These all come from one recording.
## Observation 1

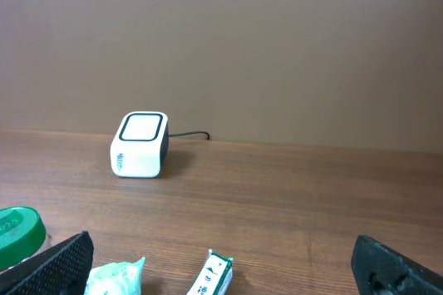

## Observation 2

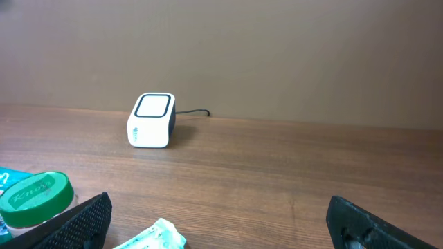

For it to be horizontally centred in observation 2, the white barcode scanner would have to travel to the right.
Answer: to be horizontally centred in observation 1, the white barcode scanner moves right.
